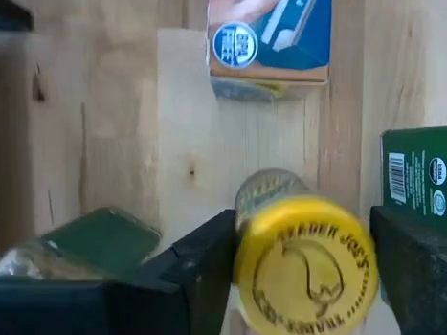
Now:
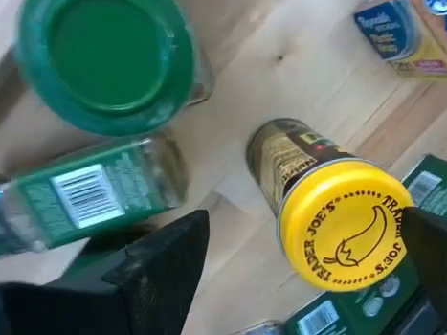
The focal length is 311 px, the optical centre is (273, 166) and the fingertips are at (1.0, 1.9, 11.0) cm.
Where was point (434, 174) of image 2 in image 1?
[396, 152]
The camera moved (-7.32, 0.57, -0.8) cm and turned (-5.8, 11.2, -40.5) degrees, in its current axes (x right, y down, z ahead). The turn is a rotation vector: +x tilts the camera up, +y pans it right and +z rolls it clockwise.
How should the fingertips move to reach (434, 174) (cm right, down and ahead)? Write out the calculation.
In image 1: (396, 152)
Lens distortion: small
With the camera's turn undone = (396, 152) rotated by (5.8, -11.2, 40.5) degrees = (326, 183)
Parallax in x = 326 − 434 = -108 px
Pixels from centre = 326 − 273 = 53 px
Depth = (focal length × move right − pixels from centre × move ahead) / parallax = (311 × (-7.32) − 53 × (-0.8)) / (-108) = (-2276.52 − (-42.4)) / (-108) = -2234.12 / (-108) = 20.7 cm
Right of the camera = (x − centre x) × depth / focal length = (434 − 273) × 20.7 / 311 = 10.7 cm
Down from the camera = (y − centre y) × depth / focal length = (174 − 166) × 20.7 / 311 = 0.5 cm
From the fingertips = (right, down, depth) − fingertips = (10.7, 0.5, 20.7) − (1.0, 1.9, 11.0) = (9.7, -1.4, 9.7) cm
Between the fingers? no
